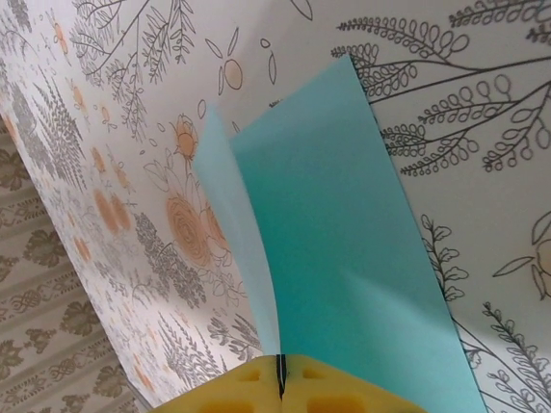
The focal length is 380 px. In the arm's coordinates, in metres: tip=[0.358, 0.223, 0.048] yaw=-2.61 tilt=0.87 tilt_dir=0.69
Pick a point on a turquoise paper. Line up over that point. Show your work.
Turquoise paper: at (362, 307)
Going straight down, the gripper lands at: (368, 307)
Offset right in the image: about -0.002 m
Offset up in the image: about -0.001 m
Image right, in the arm's axes = (cos(yaw), sin(yaw)) = (cos(-2.61), sin(-2.61)) = (-0.862, -0.507)
Image up, in the arm's axes = (-sin(yaw), cos(yaw)) = (0.507, -0.862)
Move = offset right * image right + offset up * image up = -0.002 * (-0.862, -0.507) + (-0.001) * (0.507, -0.862) = (0.001, 0.002) m
Target = tip + move = (0.358, 0.223) + (0.001, 0.002) = (0.359, 0.225) m
Distance to move = sqrt(0.001^2 + 0.002^2) = 0.002 m
Already lined up (within 0.02 m)? 0.002 < 0.02, so yes
